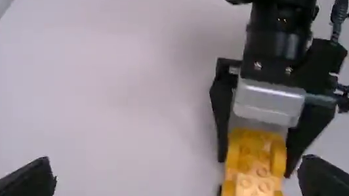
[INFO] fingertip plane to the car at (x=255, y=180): 9.4cm
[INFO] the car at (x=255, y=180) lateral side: right
